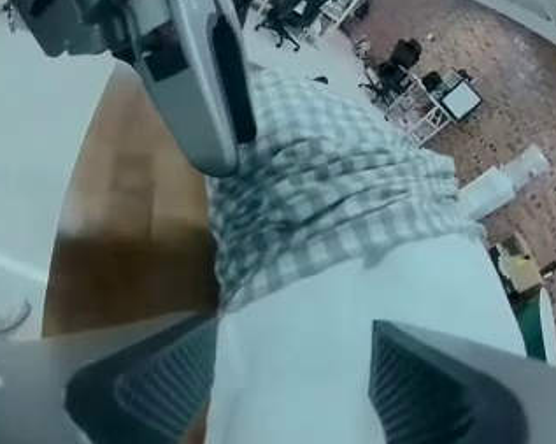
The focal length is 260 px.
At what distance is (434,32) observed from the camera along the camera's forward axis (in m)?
3.499

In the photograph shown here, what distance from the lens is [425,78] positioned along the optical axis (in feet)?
9.662

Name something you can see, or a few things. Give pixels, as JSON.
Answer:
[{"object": "pillowcase", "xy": [335, 188]}]

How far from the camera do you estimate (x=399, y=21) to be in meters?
4.354

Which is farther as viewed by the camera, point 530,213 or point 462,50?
point 462,50

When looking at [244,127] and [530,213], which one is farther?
[530,213]

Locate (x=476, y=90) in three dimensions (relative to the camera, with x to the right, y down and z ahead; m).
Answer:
(2.720, -1.730, 2.785)

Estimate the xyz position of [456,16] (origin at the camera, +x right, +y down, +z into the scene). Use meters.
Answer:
(3.039, -3.404, 3.102)

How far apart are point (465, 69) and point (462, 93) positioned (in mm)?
788

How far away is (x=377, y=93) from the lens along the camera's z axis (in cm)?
364.6

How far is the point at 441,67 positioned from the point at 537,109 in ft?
5.871

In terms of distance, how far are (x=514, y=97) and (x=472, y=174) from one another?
1147 millimetres

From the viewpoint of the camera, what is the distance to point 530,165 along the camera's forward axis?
1.893 metres

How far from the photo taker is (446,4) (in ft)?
10.873

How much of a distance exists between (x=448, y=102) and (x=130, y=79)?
3.661 m

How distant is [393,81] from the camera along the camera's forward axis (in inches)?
131.61

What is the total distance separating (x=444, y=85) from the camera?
9.212 feet

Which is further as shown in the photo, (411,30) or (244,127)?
(411,30)
